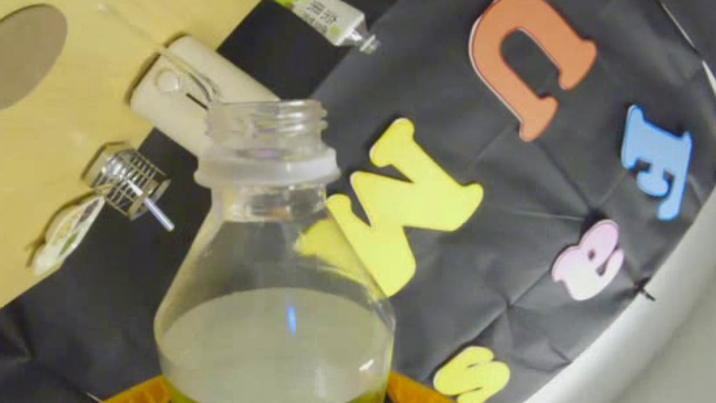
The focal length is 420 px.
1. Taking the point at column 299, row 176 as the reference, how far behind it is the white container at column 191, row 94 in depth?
0.369m
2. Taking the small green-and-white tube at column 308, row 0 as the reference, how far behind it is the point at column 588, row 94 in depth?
0.379m
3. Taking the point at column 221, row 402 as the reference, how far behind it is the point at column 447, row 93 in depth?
0.725m
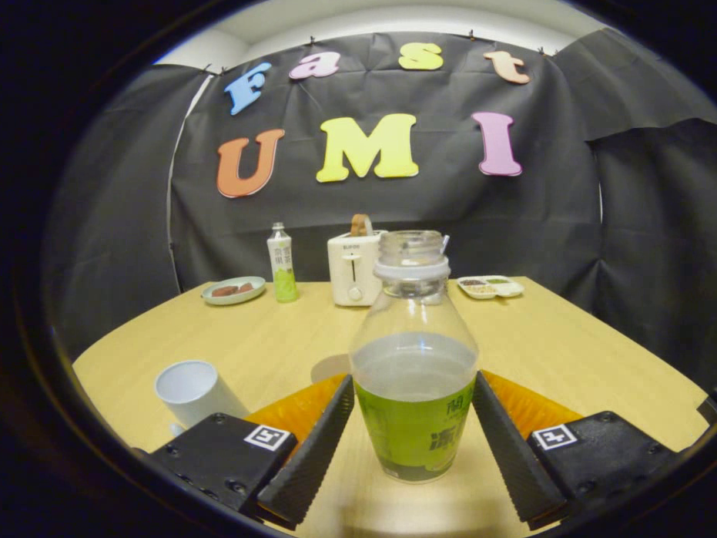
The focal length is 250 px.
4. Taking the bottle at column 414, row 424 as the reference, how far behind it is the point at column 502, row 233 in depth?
0.612m
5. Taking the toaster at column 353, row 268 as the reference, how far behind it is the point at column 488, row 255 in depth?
0.223m
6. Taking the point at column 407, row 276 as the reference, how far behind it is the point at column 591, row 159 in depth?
0.431m
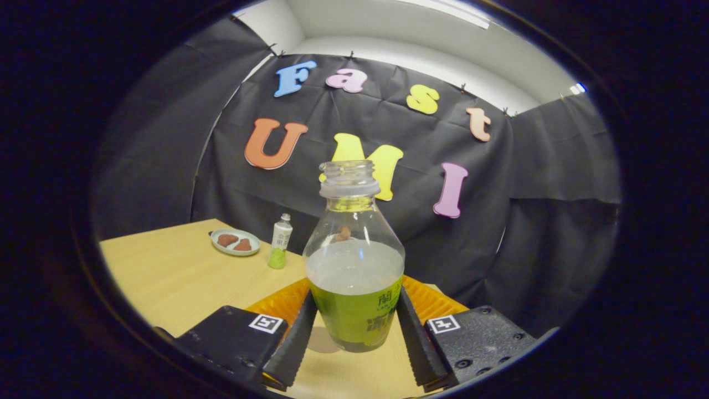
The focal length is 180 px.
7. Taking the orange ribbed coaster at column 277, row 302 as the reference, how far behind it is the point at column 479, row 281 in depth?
0.684m
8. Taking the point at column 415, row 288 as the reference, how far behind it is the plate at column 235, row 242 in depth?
0.437m
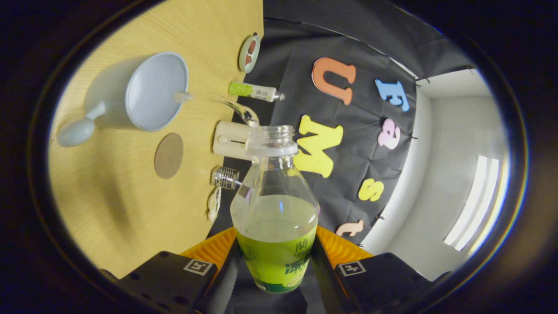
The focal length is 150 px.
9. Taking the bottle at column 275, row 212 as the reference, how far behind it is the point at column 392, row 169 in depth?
0.880m
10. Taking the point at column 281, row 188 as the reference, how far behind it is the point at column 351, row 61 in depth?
0.636m
